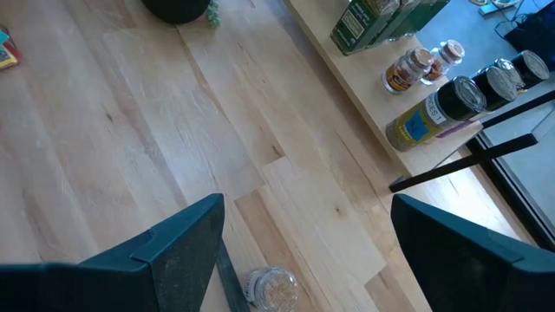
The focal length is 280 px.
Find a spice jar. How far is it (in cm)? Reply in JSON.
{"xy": [409, 68], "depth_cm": 36.4}
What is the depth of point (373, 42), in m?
0.40
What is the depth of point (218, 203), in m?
0.10
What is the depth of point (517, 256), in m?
0.06
